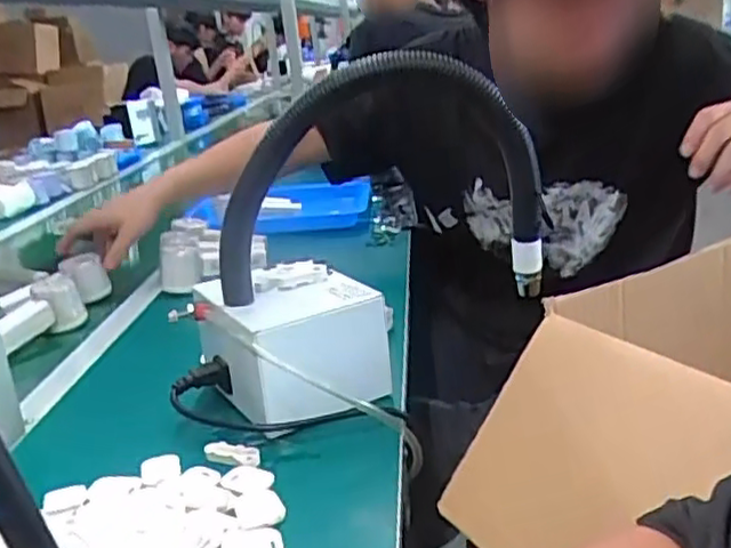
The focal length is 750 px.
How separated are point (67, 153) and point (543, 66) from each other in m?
1.663

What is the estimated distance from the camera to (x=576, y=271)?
3.163 feet

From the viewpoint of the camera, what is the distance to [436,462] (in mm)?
818

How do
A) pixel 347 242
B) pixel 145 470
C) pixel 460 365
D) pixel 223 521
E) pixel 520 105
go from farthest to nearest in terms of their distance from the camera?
pixel 347 242 > pixel 460 365 > pixel 520 105 > pixel 145 470 > pixel 223 521

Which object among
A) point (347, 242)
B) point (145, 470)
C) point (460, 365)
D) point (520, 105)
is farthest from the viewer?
point (347, 242)

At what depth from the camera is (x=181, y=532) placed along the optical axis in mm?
511

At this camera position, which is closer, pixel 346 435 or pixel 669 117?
pixel 346 435

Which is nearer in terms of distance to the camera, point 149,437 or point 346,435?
point 346,435

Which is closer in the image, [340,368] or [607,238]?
[340,368]

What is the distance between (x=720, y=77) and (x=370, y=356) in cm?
51.0

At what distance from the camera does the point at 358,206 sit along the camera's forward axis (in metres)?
1.464

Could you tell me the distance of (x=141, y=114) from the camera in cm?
243.5

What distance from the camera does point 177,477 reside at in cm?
59.9

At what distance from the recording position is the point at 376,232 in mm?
1189

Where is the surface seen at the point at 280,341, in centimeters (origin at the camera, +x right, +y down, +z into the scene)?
(-7.0, 5.6, 62.7)

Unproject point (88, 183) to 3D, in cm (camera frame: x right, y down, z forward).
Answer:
(-67.9, -22.3, 187.8)

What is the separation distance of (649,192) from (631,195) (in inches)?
1.11

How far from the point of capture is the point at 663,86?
0.769 metres

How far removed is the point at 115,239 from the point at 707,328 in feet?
2.822

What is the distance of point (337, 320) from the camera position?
2.099ft

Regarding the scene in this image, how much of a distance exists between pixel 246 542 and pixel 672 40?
0.612 metres

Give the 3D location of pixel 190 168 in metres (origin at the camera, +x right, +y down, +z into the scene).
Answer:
(-0.243, -0.147, 1.057)

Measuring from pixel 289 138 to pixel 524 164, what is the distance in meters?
0.201
